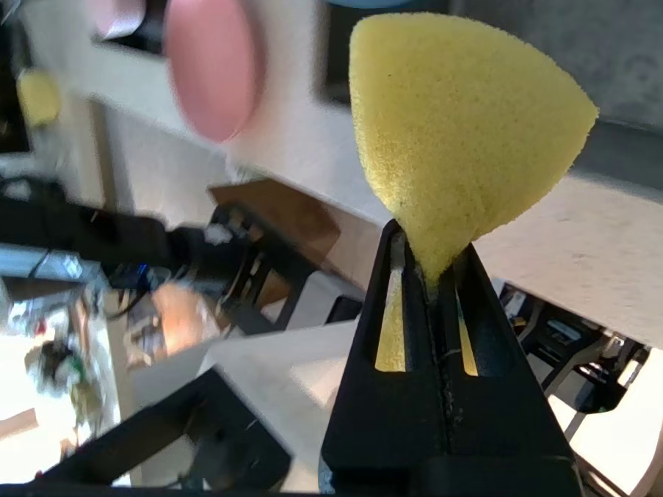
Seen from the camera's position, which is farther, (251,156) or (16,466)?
(16,466)

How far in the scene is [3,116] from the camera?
1263mm

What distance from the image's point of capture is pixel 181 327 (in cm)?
349.8

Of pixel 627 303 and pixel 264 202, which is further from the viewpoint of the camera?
pixel 264 202

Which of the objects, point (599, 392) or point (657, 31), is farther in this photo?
point (599, 392)

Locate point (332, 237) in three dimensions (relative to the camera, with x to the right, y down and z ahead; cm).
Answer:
(0.6, -4.2, 183.0)

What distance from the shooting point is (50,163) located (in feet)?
4.282

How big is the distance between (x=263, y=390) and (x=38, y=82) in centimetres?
112.1

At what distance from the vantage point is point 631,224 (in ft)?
0.984

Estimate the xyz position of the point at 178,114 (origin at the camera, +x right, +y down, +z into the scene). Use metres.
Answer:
(-0.229, -0.203, 0.741)

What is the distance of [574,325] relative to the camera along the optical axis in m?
0.990

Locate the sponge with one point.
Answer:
(458, 117)

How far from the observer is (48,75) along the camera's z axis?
1.141 metres

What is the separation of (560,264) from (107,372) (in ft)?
4.814

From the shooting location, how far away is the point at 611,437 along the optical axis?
3.229 ft

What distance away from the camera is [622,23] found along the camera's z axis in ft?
1.467

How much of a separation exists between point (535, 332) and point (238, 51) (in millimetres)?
832

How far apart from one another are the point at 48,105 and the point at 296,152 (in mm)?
906
